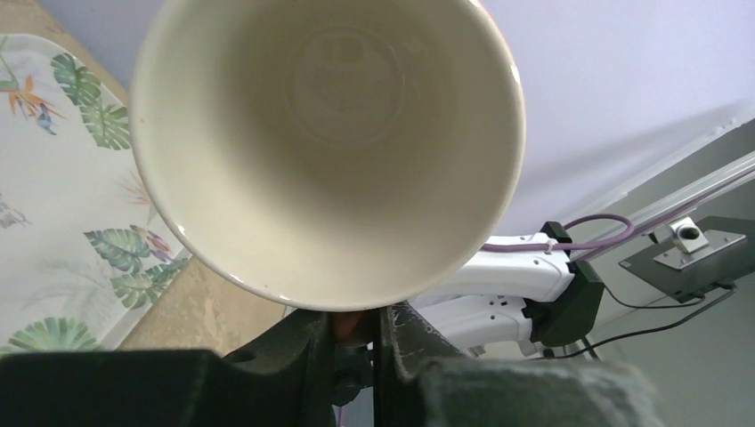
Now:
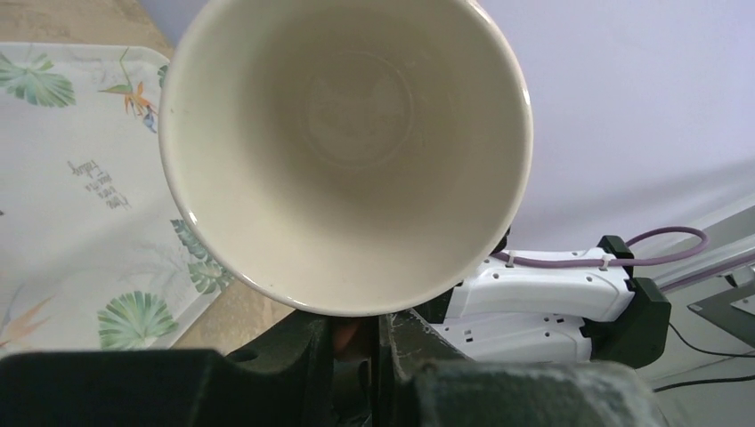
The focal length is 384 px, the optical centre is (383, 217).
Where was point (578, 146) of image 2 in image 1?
hidden
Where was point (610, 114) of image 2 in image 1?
[541, 87]
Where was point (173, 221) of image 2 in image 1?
[87, 234]
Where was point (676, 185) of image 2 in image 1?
[604, 152]
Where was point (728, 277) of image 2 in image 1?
[651, 235]
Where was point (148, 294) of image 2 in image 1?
[62, 319]
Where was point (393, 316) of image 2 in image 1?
on the gripper
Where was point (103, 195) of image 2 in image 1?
out of view
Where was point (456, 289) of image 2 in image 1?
hidden
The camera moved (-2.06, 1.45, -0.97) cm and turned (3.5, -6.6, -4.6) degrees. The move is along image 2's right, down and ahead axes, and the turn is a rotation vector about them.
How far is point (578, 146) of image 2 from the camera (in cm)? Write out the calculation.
Match in image 1: hidden, so can't triangulate
Estimated depth ~ 67.0 cm
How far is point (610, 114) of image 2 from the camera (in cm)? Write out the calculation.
Match in image 1: (541, 87)
Lens distortion: small
Corrected for the turn = (541, 87) rotated by (-3.5, 6.6, 4.6) degrees = (602, 121)
Disparity in x = 602 - 610 = -8 px, too small to triangulate
Estimated depth ~ 64.4 cm
